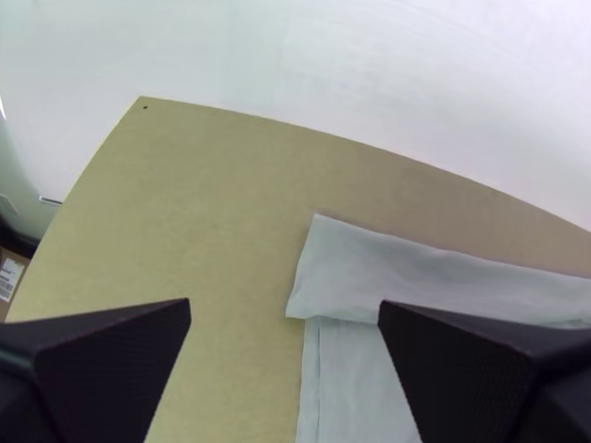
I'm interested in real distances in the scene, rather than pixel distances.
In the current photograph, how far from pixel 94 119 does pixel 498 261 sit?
70.1 cm

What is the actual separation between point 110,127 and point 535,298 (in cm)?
73.5

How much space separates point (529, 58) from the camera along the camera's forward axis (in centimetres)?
31.4

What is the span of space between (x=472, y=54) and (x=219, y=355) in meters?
0.45

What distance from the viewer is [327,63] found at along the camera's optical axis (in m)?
0.39

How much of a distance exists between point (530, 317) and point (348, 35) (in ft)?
1.39

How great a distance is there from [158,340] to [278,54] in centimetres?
39.9

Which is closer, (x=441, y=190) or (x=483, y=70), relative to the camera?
(x=483, y=70)

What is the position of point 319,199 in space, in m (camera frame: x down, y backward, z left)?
(-0.025, -0.377, -0.028)

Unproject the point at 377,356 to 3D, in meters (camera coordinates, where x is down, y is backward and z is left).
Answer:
(0.127, -0.280, -0.078)

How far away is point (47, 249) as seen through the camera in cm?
27.1

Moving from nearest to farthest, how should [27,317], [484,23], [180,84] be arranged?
[27,317] → [484,23] → [180,84]

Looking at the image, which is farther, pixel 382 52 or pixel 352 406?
pixel 382 52

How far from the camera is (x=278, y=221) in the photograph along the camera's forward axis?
0.35m

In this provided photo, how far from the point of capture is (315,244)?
339 millimetres

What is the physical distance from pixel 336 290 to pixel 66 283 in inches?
10.61

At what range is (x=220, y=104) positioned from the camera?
1.504ft

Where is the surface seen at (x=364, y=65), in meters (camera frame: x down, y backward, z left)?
(-0.204, -0.384, -0.091)

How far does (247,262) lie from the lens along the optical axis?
0.31 metres

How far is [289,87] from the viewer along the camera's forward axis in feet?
1.40

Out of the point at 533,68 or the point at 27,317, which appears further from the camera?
the point at 533,68

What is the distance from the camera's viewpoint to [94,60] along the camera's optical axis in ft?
1.31

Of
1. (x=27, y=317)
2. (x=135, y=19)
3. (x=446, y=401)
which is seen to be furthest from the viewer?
(x=135, y=19)
